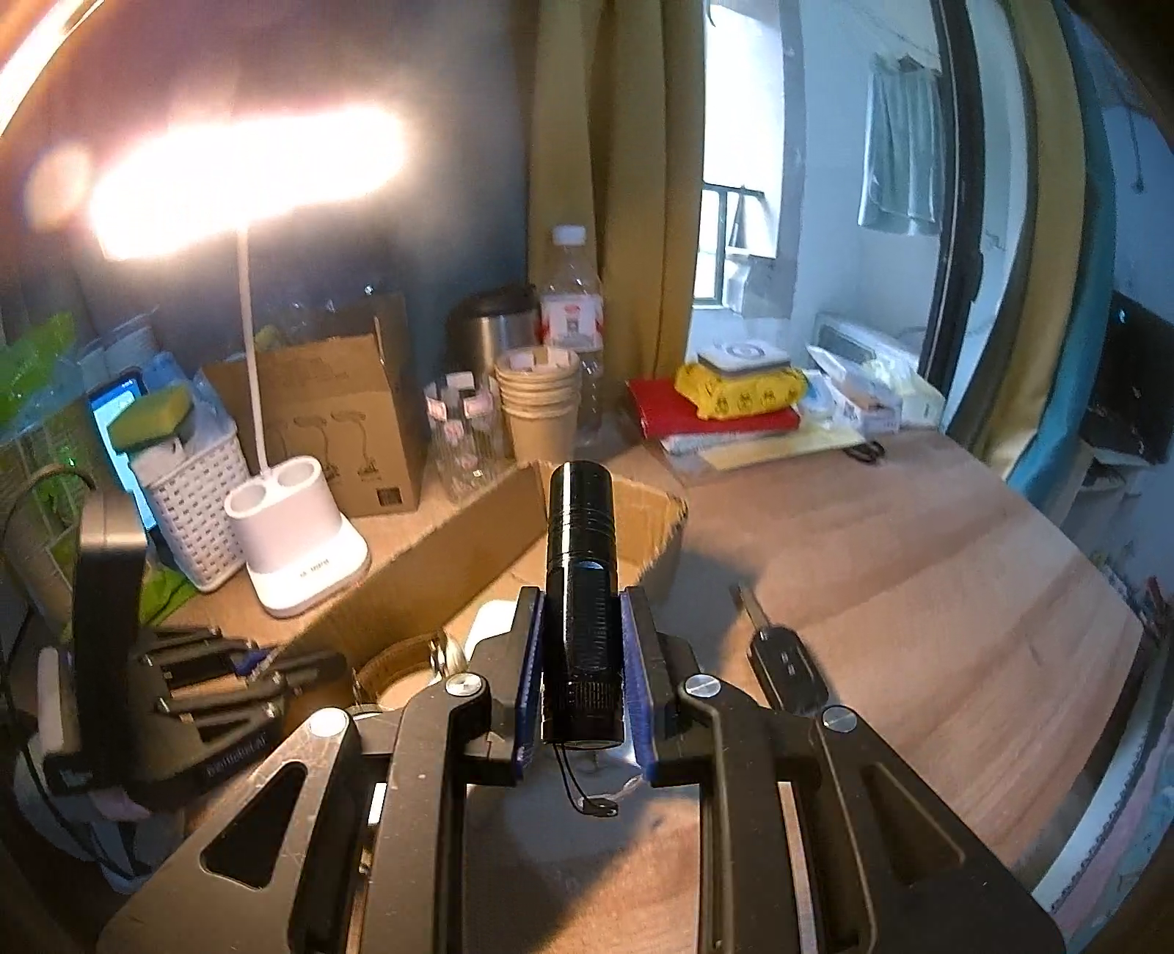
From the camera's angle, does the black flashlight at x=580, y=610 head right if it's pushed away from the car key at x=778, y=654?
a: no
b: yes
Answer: a
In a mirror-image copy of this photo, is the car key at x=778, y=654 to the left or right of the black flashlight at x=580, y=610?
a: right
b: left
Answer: b
